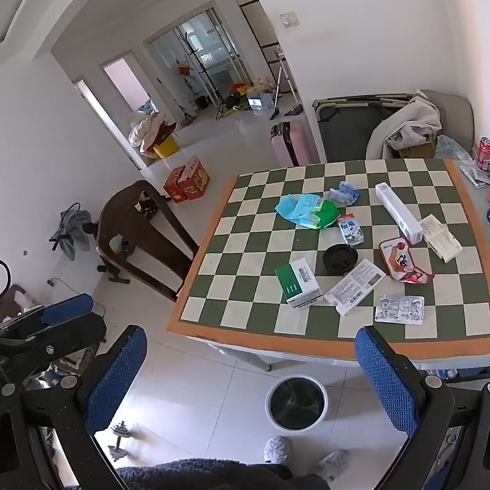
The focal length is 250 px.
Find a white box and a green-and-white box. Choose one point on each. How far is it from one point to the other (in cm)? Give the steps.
White box: at (401, 215), depth ≈ 57.0 cm
Green-and-white box: at (301, 290), depth ≈ 53.0 cm
Gap across the image ≈ 33.8 cm
Depth gap = 57.0 − 53.0 = 4.0 cm
Straight-line distance = √(gap across the image² + depth gap²) = √(33.8² + 4.0²) = 34.0 cm
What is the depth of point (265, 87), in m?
3.48
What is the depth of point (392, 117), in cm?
102.2
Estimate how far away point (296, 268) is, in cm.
56.0
